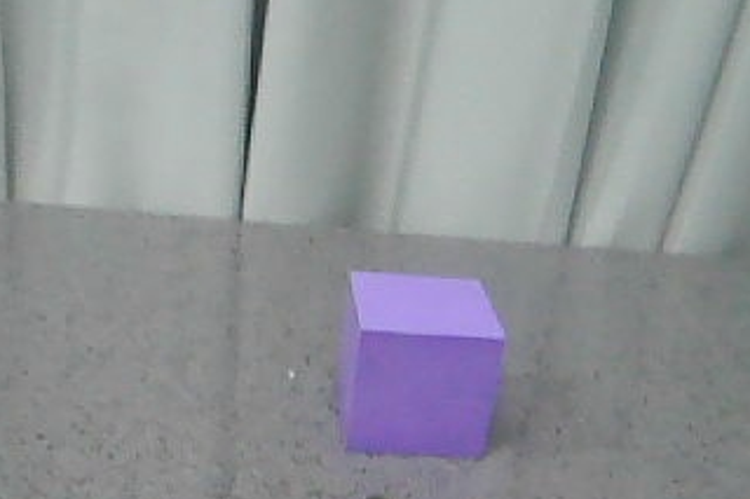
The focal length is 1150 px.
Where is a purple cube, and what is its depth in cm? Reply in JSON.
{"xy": [423, 336], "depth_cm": 47.5}
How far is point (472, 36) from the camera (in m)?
0.68
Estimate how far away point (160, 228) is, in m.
0.71
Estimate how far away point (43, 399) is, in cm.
51.5
